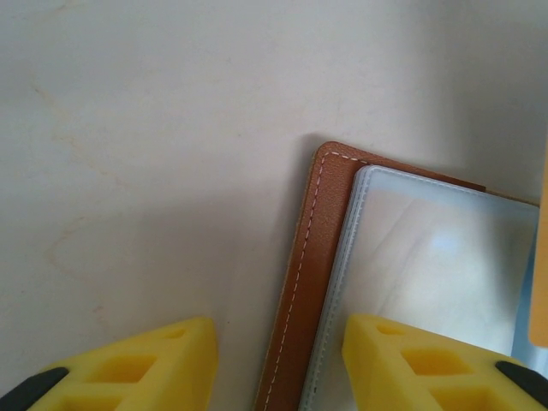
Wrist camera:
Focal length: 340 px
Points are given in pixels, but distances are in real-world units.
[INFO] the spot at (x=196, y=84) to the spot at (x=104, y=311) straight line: 6.2 cm
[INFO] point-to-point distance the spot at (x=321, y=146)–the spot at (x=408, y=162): 3.1 cm
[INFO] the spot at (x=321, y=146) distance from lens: 9.3 cm
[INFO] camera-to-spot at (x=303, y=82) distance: 9.4 cm
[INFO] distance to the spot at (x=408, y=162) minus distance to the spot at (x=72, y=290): 2.1 cm
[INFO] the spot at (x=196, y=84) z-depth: 8.7 cm
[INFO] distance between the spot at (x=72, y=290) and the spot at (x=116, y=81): 5.3 cm
